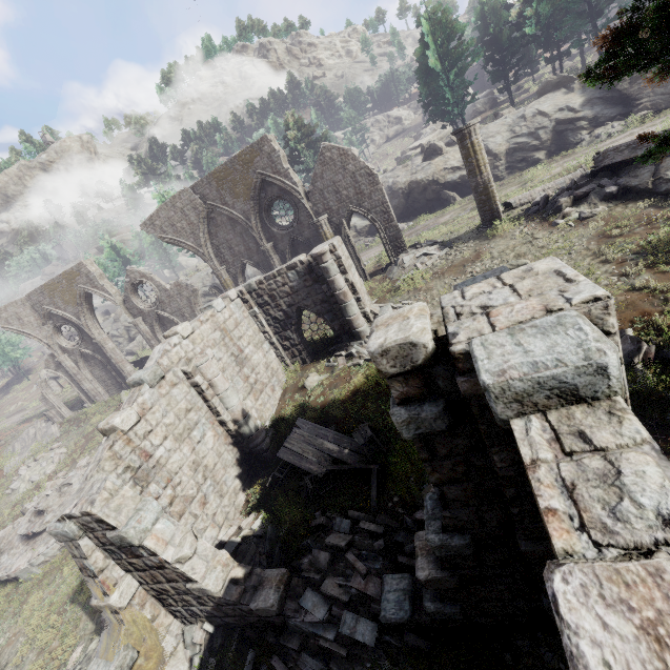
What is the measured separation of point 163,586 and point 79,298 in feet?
77.5

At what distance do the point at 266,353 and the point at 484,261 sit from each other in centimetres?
1065

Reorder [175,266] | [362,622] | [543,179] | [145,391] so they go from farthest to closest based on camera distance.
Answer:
[175,266] → [543,179] → [145,391] → [362,622]

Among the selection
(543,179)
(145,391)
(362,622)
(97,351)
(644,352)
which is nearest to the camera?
(362,622)

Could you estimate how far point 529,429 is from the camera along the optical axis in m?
2.14

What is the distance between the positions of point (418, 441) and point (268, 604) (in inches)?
232

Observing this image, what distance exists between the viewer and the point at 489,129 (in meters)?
27.2

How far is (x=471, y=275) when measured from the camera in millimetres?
14634

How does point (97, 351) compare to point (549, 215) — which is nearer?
point (549, 215)

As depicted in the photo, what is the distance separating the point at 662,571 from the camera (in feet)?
4.44

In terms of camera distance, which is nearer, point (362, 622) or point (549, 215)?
point (362, 622)

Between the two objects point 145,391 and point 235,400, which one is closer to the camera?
point 145,391

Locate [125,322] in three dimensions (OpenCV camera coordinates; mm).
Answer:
(-27037, -1624, 43378)

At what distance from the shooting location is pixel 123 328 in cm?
4341

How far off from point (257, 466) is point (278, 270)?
782 centimetres

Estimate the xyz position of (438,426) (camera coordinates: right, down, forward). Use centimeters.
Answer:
(119, 106, 389)

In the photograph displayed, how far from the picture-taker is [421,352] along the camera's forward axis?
347cm

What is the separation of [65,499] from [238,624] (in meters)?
13.4

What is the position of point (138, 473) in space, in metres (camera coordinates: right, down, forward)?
(-5.09, 3.59, 8.69)

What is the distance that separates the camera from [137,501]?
739 cm

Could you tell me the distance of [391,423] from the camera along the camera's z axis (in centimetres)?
1082

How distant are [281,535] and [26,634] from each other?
35.8ft

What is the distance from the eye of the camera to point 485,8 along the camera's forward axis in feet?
120
